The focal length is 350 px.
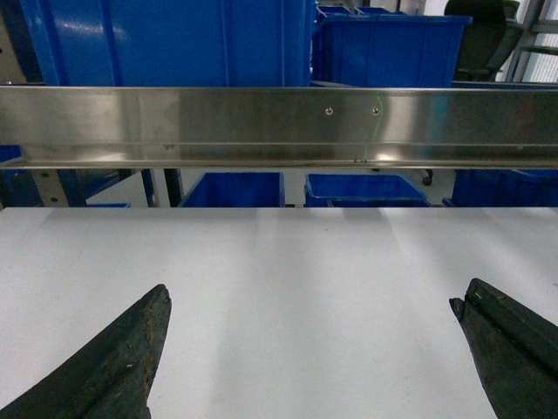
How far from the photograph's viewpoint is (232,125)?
42.5 centimetres

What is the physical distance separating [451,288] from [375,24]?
697 millimetres

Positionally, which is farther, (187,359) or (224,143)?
(224,143)

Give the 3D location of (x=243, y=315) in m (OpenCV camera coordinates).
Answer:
(-0.044, 0.097, 0.357)

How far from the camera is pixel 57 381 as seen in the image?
6.6cm

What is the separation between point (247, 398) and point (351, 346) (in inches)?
4.15

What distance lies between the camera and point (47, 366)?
12.01 inches

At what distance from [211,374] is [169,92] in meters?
0.304

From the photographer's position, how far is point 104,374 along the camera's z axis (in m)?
0.069

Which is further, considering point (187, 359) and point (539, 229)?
point (539, 229)

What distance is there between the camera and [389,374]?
302mm

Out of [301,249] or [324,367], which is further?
[301,249]

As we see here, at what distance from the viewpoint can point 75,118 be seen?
419 millimetres

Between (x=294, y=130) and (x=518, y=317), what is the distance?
0.377 m

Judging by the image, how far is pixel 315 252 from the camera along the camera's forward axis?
0.445 metres

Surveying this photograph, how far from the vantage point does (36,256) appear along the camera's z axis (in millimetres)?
434

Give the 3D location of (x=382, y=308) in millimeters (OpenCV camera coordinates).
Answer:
(99, 93, 368)
